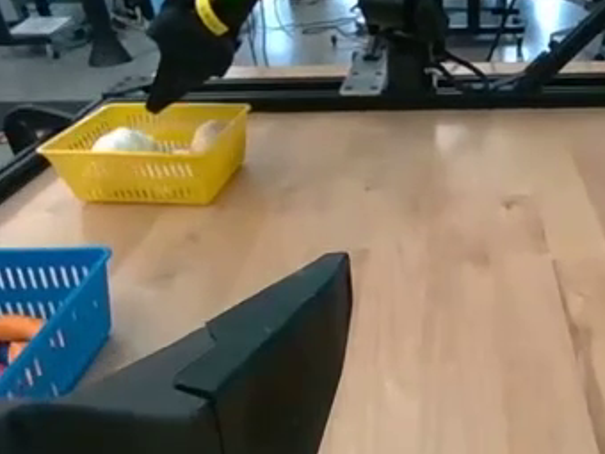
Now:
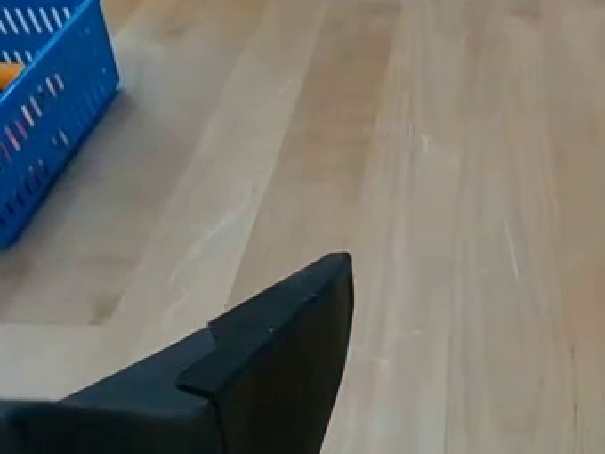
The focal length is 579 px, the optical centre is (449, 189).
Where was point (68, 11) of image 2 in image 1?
[76, 270]
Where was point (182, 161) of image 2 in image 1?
hidden
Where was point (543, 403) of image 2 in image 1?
out of view
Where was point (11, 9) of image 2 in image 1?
[24, 268]
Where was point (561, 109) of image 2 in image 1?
[509, 354]
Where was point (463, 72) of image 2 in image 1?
[423, 317]
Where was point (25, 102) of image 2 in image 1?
[30, 364]
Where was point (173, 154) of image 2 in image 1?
hidden
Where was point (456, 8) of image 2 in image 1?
[417, 254]
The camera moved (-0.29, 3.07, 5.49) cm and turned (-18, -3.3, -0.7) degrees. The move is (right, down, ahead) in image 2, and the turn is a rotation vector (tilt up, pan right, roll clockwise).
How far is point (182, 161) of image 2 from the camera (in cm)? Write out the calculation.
In image 1: hidden, so can't triangulate
Depth by eye ≈ 29.5 cm
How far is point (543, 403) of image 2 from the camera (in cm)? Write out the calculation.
In image 1: out of view, so can't triangulate
Depth by eye ≈ 20.5 cm
